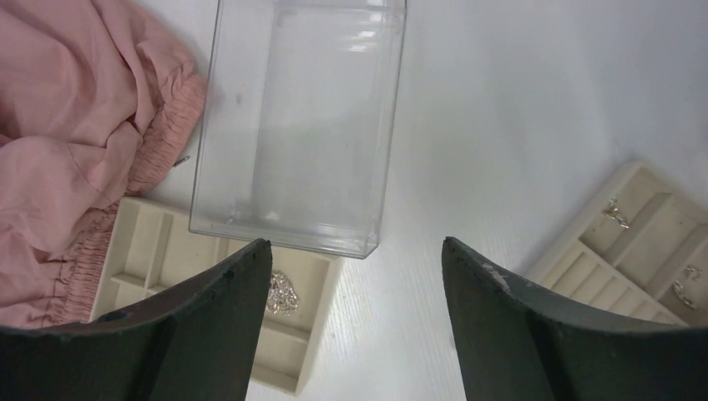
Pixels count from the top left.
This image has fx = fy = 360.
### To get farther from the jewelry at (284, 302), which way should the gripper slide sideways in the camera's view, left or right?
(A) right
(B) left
A

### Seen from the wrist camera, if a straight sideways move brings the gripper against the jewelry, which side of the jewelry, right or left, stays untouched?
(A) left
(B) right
A

